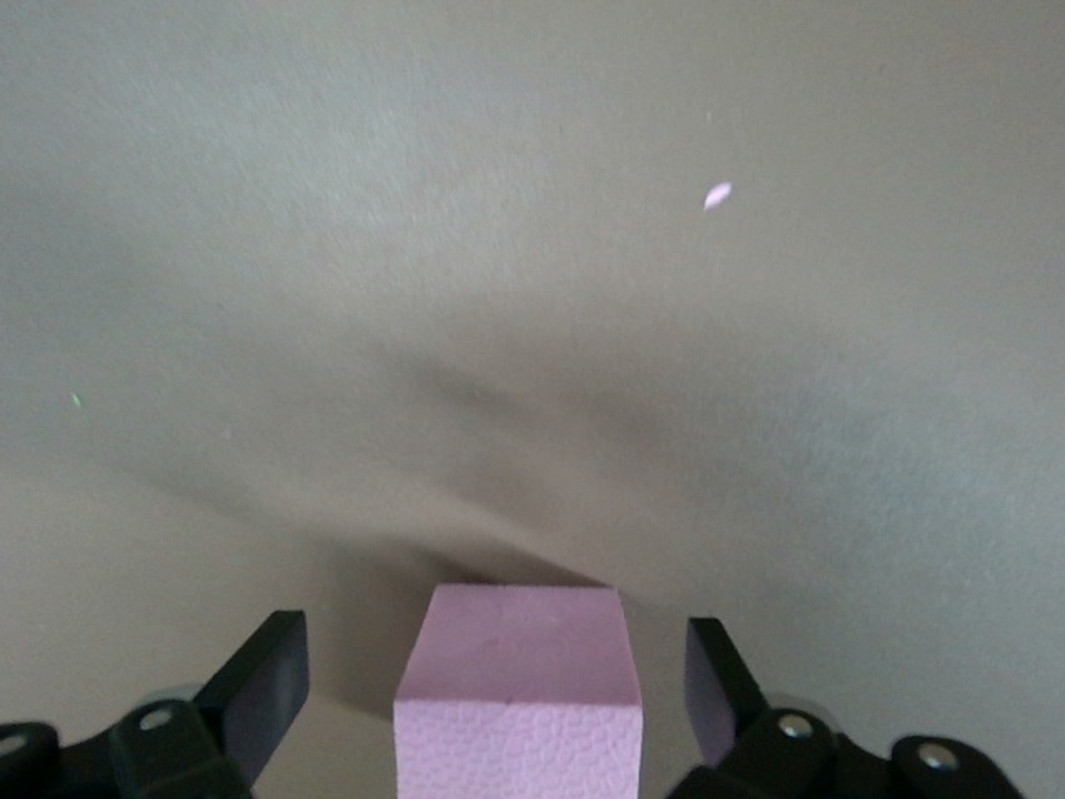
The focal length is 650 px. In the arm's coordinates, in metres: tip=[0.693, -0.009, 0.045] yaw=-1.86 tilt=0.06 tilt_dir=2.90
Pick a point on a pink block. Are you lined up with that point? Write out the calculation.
Pink block: at (520, 706)
Going straight down, the gripper lands at: (506, 572)
Error right in the image: about 0.006 m
Error up in the image: about -0.009 m
Image right, in the arm's axes = (cos(yaw), sin(yaw)) = (cos(-1.86), sin(-1.86)) = (-0.285, -0.958)
Image up, in the arm's axes = (-sin(yaw), cos(yaw)) = (0.958, -0.285)
Move = error right * image right + error up * image up = 0.006 * (-0.285, -0.958) + (-0.009) * (0.958, -0.285) = (-0.010, -0.003) m
Target = tip + move = (0.693, -0.009) + (-0.010, -0.003) = (0.683, -0.012) m
Length of the move = sqrt((-0.010)^2 + (-0.003)^2) = 0.010 m
Lined up (within 0.02 m)? 0.010 < 0.02, so yes
